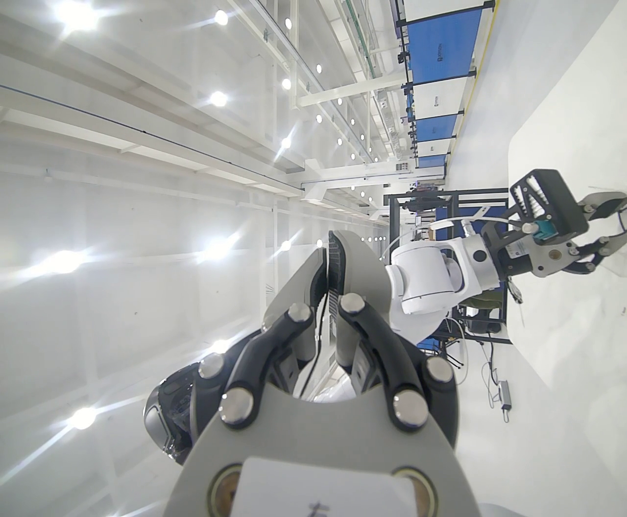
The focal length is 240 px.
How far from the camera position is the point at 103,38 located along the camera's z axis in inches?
82.51

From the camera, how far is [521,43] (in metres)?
1.946

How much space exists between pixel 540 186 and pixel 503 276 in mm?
125

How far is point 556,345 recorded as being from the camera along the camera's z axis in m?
0.416

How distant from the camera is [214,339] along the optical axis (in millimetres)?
3448

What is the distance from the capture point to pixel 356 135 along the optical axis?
647.2cm

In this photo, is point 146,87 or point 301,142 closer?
point 146,87

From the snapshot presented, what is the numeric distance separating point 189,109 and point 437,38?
3.517 m

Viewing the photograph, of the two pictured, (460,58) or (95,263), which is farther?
(460,58)

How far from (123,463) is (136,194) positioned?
127.40 inches

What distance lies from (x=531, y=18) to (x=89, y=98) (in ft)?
13.987

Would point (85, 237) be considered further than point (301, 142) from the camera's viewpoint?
No

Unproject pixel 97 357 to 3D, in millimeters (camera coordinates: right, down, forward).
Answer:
(-2445, 1238, 2277)

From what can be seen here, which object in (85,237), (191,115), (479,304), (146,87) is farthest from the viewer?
(191,115)

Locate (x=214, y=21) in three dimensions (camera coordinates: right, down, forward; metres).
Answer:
(-1.567, -3.236, 3.136)

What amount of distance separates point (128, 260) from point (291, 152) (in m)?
3.568

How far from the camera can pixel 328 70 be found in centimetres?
512.7

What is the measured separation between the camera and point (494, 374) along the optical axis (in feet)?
8.032

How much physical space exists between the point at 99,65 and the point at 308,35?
12.878 ft

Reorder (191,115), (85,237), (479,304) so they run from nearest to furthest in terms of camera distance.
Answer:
(479,304), (85,237), (191,115)

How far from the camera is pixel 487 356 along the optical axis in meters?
2.705

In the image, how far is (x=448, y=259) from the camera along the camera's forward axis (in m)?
0.317

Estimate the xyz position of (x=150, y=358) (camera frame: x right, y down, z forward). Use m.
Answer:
(-2.138, 1.428, 2.732)
